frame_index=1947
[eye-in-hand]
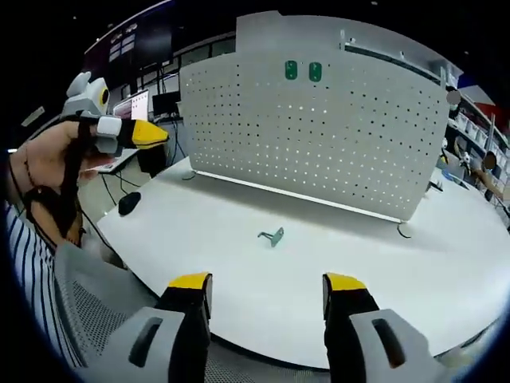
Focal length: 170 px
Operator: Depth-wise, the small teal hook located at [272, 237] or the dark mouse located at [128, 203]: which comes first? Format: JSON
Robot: {"answer": "small teal hook"}
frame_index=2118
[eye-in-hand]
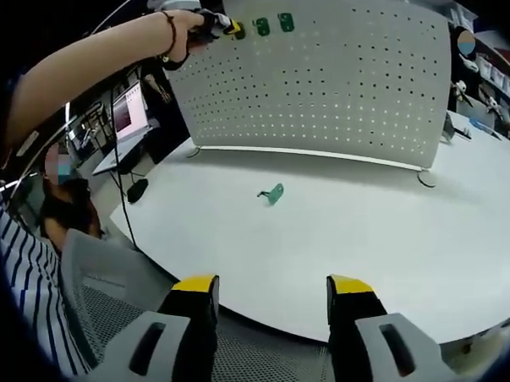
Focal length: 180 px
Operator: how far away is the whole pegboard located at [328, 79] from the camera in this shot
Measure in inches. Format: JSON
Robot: {"answer_in": 10.8}
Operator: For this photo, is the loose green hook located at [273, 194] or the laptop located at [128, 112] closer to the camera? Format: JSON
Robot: {"answer": "loose green hook"}
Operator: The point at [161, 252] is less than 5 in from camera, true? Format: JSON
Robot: {"answer": false}
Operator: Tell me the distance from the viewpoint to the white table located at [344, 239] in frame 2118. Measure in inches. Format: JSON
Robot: {"answer_in": 9.2}
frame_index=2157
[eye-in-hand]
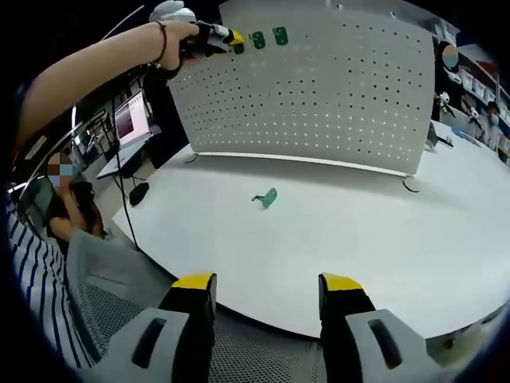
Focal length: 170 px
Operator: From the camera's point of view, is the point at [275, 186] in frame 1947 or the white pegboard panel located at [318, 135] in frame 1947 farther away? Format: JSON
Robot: {"answer": "point at [275, 186] in frame 1947"}
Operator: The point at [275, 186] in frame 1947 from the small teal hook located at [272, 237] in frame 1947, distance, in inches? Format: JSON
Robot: {"answer_in": 7.3}
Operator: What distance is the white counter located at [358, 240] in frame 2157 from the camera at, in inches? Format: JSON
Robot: {"answer_in": 9.3}
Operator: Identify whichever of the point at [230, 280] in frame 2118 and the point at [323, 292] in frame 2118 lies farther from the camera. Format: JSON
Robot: {"answer": "point at [230, 280] in frame 2118"}
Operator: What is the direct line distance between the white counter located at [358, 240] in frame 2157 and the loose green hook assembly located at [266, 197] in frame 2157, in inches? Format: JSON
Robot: {"answer_in": 7.2}
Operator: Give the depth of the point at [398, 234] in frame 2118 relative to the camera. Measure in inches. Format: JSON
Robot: {"answer_in": 8.1}
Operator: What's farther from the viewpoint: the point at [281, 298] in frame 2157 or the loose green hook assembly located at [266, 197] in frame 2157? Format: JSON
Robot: {"answer": "loose green hook assembly located at [266, 197] in frame 2157"}
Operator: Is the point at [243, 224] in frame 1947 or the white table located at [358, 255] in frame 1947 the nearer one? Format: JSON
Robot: {"answer": "white table located at [358, 255] in frame 1947"}
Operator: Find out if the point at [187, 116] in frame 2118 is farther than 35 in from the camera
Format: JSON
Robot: {"answer": false}
